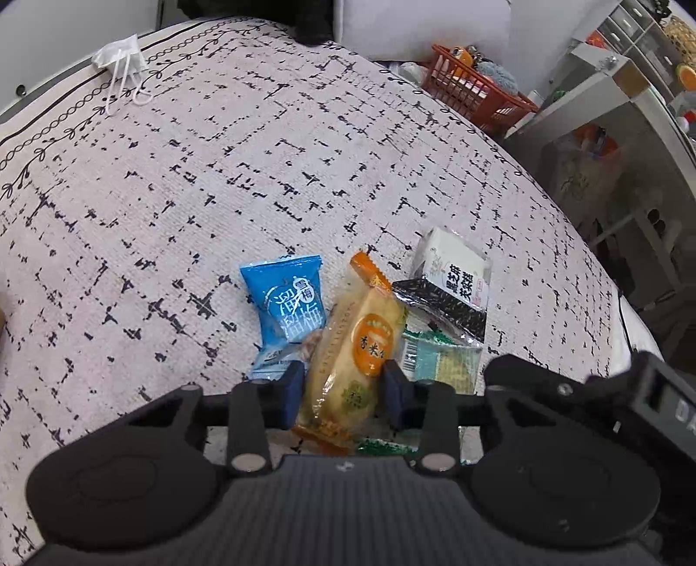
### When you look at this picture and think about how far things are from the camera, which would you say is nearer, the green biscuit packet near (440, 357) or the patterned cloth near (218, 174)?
the green biscuit packet

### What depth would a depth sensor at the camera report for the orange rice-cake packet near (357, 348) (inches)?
around 5.7 inches

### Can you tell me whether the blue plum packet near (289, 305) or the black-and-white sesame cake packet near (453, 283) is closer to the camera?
the blue plum packet

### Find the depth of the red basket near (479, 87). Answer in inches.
around 12.5 inches

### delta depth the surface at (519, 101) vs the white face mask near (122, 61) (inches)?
around 5.2 inches

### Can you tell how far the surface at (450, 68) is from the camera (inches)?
around 13.1 inches

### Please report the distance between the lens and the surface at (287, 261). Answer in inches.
around 6.9 inches

